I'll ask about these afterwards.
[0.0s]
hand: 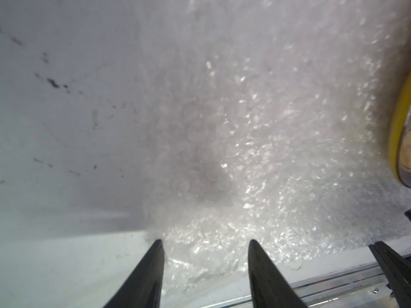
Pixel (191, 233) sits 111 millimeters from the camera.
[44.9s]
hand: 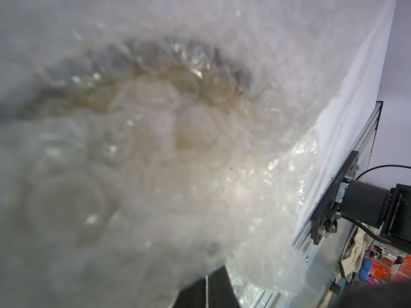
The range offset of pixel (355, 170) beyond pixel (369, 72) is 74 millimeters.
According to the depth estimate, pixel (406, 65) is 349 millimeters from the camera.
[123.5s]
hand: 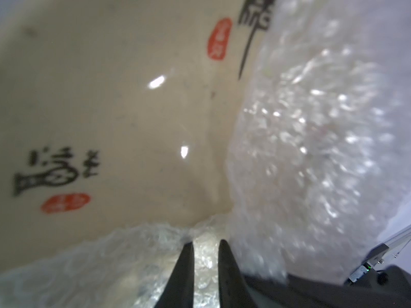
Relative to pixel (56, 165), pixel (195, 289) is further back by 52 millimeters.
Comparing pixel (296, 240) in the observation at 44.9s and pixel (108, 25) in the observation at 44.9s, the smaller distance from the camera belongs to pixel (108, 25) in the observation at 44.9s.
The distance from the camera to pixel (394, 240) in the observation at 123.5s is 364 millimeters.
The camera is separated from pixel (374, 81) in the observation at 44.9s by 338 millimeters.
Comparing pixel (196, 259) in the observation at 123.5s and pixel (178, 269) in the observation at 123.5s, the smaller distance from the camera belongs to pixel (178, 269) in the observation at 123.5s.
